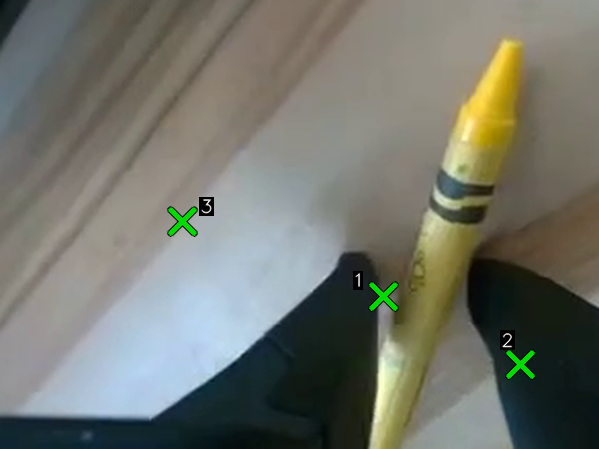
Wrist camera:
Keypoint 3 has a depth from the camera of 10 cm.
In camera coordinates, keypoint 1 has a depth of 10 cm.
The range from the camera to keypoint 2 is 9 cm.
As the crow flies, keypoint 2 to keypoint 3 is 5 cm.
